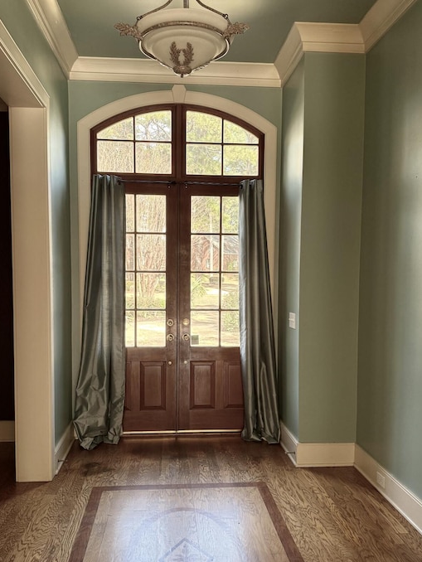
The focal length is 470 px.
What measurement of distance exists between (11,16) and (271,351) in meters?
3.09

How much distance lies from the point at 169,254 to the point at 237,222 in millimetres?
700

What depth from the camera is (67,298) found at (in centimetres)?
405

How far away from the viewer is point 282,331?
417cm

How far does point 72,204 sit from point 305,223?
80.9 inches

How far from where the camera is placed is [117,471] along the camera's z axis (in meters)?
3.51

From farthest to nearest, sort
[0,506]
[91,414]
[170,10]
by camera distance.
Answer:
1. [91,414]
2. [0,506]
3. [170,10]

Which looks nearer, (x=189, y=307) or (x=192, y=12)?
(x=192, y=12)

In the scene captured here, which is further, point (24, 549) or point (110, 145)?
point (110, 145)

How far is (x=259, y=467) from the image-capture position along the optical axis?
3.60 m

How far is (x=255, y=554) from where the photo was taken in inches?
96.1

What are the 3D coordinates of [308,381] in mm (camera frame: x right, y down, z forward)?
(756, 787, 3622)

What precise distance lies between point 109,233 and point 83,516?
2.29 metres

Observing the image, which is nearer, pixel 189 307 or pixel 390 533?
pixel 390 533

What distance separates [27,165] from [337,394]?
9.30ft

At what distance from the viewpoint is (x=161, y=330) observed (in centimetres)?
431

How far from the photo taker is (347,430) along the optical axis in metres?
3.63

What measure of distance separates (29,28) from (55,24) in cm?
50

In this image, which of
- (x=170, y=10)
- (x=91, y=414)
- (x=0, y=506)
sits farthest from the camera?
(x=91, y=414)

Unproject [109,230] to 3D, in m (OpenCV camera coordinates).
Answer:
(-0.90, -0.44, 4.13)

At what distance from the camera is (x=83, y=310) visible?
4.18 metres

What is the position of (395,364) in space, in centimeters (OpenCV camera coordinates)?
(119, 54, 301)

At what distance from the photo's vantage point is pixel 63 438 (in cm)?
379
